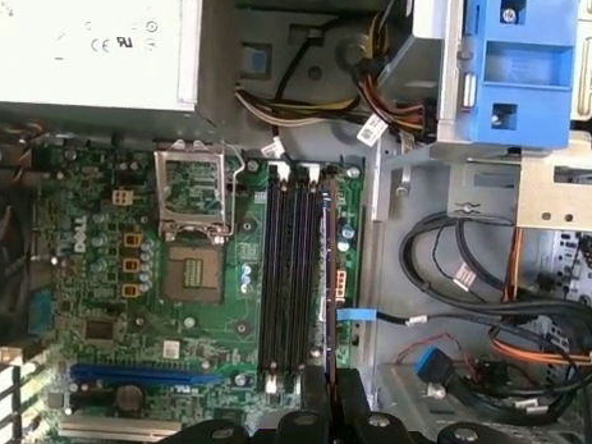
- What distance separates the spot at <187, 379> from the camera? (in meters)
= 0.361
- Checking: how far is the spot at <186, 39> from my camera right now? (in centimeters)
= 21.8
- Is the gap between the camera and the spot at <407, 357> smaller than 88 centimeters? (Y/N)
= Y.
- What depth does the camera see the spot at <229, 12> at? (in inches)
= 11.9
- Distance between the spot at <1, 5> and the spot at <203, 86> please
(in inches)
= 3.6
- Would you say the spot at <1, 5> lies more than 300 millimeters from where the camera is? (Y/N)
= N.
